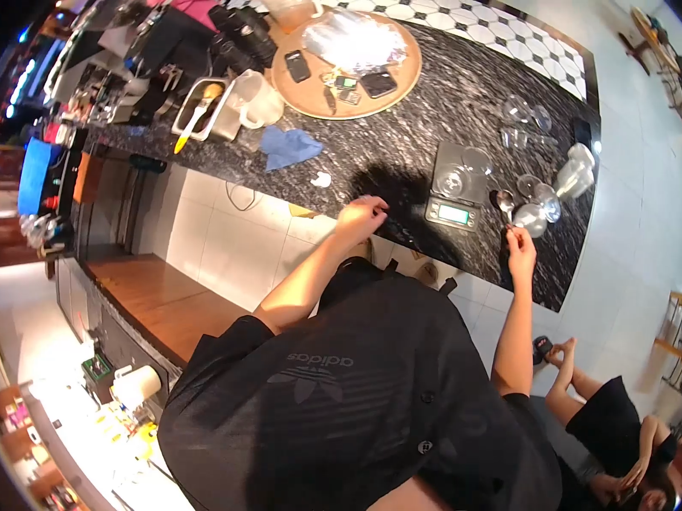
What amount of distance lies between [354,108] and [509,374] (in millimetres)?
674

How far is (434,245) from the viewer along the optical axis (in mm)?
580

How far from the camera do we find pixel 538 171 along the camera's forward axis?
51.1cm

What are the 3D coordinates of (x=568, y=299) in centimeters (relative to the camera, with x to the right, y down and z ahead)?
(151.4, 28.5, 123.4)

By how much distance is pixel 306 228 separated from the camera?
1.52 m

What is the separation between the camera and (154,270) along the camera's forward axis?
5.788 feet

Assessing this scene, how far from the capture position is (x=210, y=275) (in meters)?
1.74

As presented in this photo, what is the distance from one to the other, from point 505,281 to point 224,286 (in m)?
1.68

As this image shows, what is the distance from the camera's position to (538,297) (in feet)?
1.73

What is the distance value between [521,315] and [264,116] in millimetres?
756

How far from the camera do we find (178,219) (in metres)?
1.78

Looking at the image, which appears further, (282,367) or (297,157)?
(297,157)

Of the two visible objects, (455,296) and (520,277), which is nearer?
(520,277)

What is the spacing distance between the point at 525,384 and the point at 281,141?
2.420ft

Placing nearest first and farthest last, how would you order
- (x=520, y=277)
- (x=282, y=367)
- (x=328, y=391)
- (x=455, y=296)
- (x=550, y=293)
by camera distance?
1. (x=328, y=391)
2. (x=282, y=367)
3. (x=520, y=277)
4. (x=550, y=293)
5. (x=455, y=296)

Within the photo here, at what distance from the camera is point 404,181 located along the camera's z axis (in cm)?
58.5

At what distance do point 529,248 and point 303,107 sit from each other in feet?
2.06

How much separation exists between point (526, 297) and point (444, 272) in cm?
94.6

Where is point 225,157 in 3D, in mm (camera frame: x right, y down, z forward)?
(-340, -286, 673)

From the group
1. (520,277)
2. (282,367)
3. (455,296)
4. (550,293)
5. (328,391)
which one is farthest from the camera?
(455,296)

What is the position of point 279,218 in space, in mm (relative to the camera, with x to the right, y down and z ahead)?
(-371, -224, 1543)

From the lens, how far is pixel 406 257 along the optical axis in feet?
4.72
